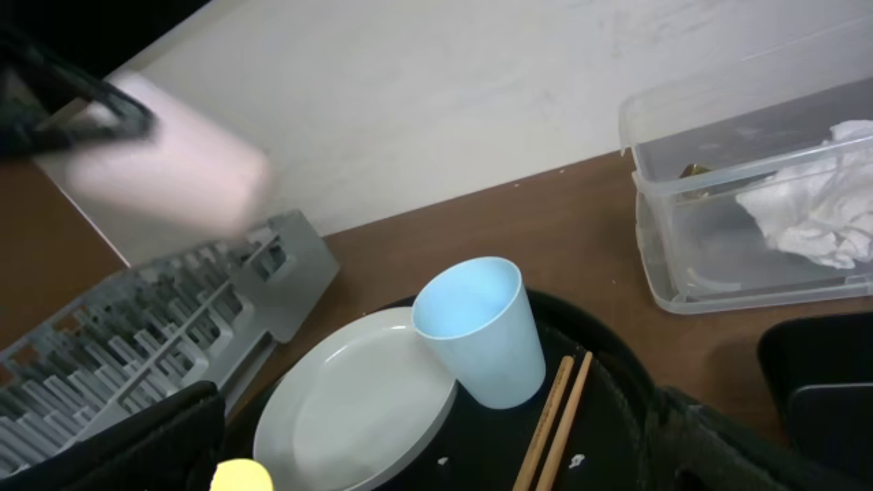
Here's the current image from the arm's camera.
Is the gripper positioned right of where the light-blue cup is? Write 1 for yes and 0 for no. -> 0
Straight-line check: does the plate @ (362,400) lie more than 10 cm from the fingertips? Write 1 for yes and 0 for no. -> 1
Relative to the photo, should the plate @ (362,400) be pushed down or up so it arrives at the light-blue cup? -> up
